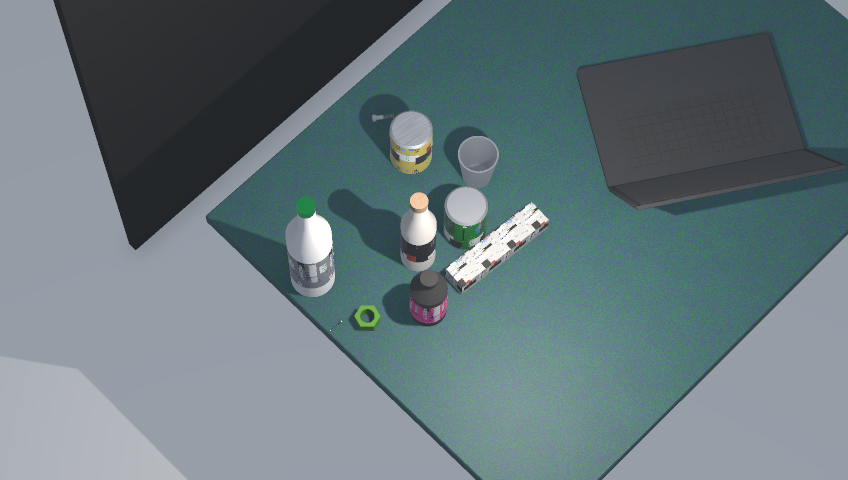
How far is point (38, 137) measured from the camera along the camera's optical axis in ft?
14.168

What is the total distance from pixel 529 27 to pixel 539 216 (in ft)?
1.290

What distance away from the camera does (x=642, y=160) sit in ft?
11.876

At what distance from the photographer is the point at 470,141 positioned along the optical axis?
3556mm

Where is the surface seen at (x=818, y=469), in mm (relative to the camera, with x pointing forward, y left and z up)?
(4054, -778, -452)

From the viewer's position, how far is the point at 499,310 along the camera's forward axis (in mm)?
3520

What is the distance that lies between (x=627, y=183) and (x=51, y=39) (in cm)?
144.9

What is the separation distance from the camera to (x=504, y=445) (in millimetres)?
3426

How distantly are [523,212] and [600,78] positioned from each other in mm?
311

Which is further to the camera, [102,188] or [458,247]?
[102,188]

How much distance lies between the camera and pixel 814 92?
3690 millimetres

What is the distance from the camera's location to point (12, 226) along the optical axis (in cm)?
423.8

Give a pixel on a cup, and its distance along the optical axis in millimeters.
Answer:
(477, 160), 3615 millimeters

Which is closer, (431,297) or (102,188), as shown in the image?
(431,297)

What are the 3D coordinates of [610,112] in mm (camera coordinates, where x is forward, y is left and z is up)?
(3657, -332, 227)

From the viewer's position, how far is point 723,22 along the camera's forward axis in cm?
374.4

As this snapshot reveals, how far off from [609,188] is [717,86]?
0.286 m

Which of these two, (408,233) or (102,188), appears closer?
(408,233)

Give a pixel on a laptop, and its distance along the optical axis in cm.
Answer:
[696, 123], 364.9 cm
